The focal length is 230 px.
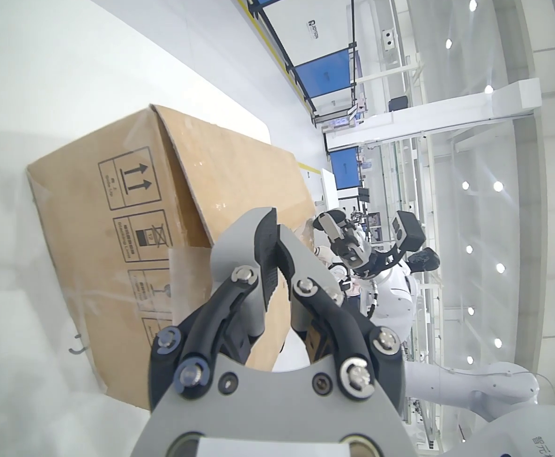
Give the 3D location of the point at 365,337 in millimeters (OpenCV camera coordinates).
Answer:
(28, 35, 73)

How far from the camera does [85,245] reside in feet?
0.540

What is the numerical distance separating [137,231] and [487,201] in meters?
6.055

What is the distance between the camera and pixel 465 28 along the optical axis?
11.736 feet

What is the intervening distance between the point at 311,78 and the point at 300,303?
4.414 meters

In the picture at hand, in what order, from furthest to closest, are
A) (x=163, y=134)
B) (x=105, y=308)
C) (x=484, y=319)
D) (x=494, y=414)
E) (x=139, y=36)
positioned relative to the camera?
(x=484, y=319)
(x=494, y=414)
(x=139, y=36)
(x=105, y=308)
(x=163, y=134)

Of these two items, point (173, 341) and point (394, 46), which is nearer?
point (173, 341)

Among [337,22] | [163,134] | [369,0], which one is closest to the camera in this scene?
[163,134]

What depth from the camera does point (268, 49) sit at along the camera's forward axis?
259.5 cm

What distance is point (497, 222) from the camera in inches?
164.84

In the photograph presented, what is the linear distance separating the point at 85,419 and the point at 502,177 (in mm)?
5850

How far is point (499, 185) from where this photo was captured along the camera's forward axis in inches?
157.11

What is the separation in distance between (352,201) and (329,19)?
2.986 meters

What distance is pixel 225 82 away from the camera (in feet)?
5.525

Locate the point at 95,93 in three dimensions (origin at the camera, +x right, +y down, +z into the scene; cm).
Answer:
(-20.7, -15.3, 23.7)

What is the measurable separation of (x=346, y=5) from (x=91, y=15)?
10.566 ft

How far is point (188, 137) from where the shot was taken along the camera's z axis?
5.48 inches

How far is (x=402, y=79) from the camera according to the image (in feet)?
14.895

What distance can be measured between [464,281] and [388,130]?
3.808 meters

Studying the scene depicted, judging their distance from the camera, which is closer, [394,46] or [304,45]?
[304,45]

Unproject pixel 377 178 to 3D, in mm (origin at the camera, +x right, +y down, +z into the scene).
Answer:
(2540, -1273, 5660)

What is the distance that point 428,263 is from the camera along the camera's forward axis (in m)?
1.843

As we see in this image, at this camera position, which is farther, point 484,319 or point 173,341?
point 484,319
